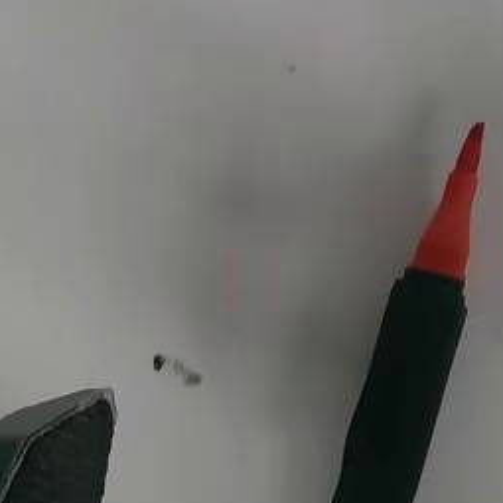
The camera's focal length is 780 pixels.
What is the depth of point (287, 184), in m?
0.140
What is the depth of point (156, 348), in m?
0.139
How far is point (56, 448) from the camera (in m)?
0.082
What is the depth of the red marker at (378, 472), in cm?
12.2
